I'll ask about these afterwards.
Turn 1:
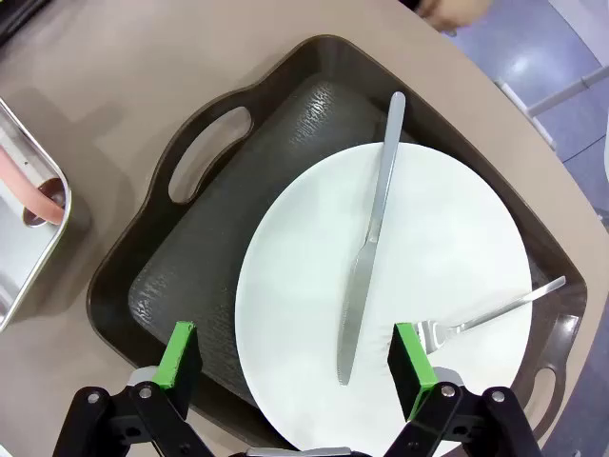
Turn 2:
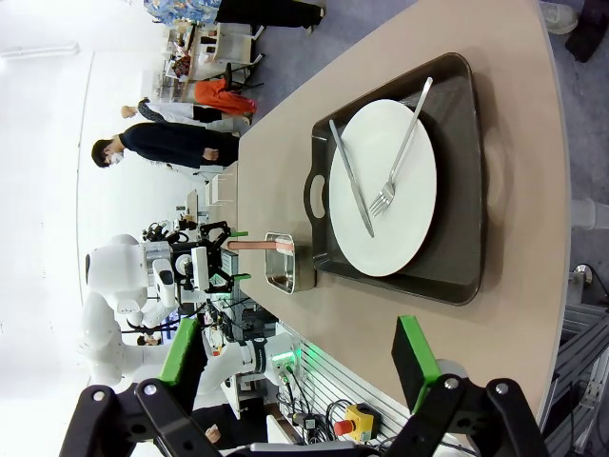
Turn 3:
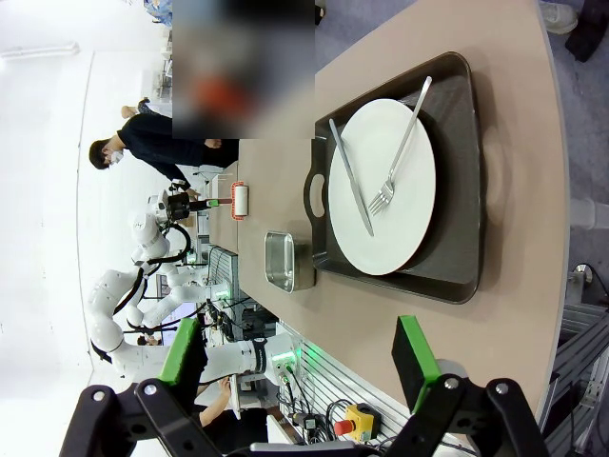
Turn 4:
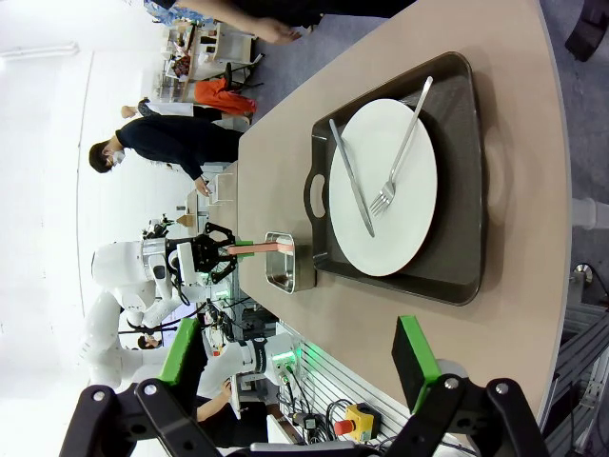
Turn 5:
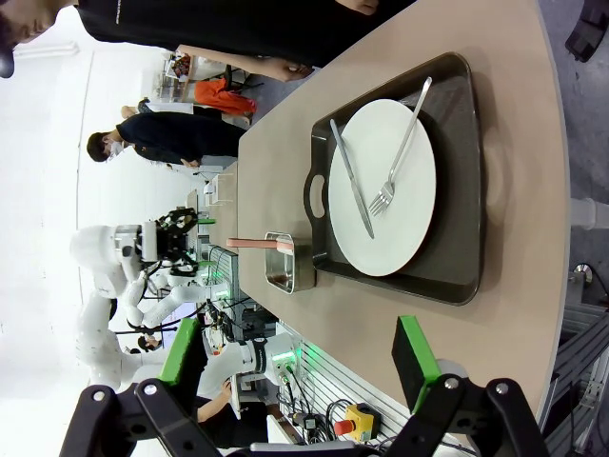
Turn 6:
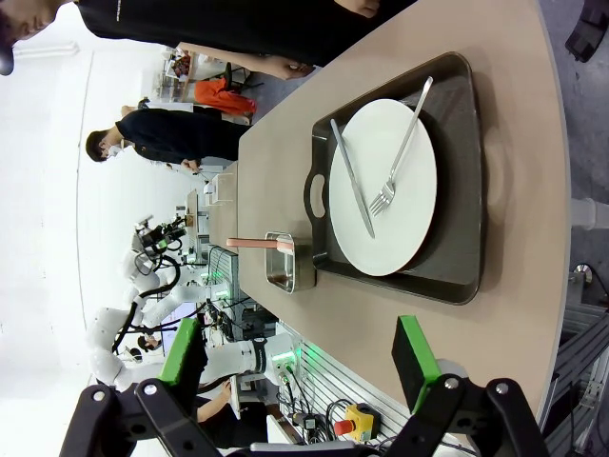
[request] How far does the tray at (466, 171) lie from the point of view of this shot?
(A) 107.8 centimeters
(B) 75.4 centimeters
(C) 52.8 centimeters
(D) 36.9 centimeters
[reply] (D) 36.9 centimeters
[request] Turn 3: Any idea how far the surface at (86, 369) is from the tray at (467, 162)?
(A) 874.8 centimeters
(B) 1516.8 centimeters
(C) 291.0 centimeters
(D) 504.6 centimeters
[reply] (D) 504.6 centimeters
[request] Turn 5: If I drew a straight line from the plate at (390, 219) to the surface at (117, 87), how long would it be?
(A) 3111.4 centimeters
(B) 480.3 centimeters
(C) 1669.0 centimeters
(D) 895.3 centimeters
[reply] (B) 480.3 centimeters
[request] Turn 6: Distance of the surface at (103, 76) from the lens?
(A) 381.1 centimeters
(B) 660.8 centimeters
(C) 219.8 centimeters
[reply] (A) 381.1 centimeters
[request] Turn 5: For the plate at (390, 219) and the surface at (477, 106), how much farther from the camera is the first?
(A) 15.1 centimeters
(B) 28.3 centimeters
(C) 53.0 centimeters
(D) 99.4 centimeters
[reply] (A) 15.1 centimeters
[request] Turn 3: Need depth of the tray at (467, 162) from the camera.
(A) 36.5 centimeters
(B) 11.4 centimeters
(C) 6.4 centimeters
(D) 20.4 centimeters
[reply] (A) 36.5 centimeters
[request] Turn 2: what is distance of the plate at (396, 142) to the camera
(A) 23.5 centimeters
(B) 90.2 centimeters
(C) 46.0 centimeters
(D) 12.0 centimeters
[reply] (C) 46.0 centimeters
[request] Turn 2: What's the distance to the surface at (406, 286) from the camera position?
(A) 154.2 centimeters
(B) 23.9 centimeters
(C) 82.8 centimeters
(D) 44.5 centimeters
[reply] (D) 44.5 centimeters
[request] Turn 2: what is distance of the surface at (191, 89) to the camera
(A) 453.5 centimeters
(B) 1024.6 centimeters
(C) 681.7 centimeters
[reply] (A) 453.5 centimeters
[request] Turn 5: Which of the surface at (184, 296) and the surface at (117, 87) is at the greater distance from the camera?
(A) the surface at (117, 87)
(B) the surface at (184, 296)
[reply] (A) the surface at (117, 87)
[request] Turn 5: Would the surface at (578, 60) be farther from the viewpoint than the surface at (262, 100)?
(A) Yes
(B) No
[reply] (B) No
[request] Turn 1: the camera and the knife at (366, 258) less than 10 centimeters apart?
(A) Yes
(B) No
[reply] (B) No
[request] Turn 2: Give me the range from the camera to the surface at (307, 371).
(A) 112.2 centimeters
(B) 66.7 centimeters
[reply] (A) 112.2 centimeters
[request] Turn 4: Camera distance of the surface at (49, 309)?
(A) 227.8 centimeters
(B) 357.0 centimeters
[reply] (B) 357.0 centimeters
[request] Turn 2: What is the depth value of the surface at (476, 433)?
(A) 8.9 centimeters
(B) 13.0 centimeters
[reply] (A) 8.9 centimeters
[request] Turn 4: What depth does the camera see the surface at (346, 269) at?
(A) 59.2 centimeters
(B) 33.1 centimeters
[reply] (A) 59.2 centimeters
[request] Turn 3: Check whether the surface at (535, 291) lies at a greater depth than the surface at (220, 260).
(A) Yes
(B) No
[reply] (B) No
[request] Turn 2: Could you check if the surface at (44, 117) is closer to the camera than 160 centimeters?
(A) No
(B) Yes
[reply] (A) No
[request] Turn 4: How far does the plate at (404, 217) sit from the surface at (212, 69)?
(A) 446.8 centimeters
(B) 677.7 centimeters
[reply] (A) 446.8 centimeters
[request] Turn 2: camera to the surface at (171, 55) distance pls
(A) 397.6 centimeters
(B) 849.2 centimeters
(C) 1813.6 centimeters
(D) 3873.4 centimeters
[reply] (A) 397.6 centimeters
